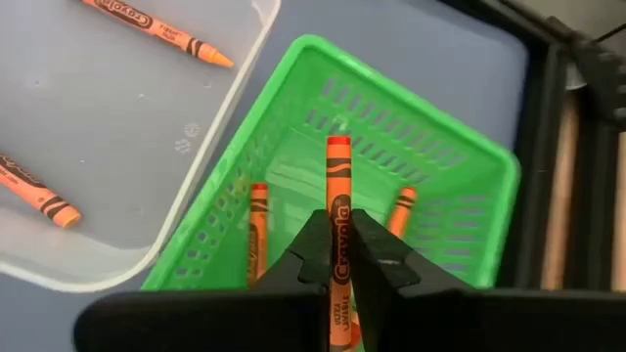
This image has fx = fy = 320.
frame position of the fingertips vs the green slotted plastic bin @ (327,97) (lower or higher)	lower
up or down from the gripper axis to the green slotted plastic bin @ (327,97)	up
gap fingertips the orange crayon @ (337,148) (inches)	1.1
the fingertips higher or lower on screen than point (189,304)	higher
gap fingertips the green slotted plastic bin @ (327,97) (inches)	2.8
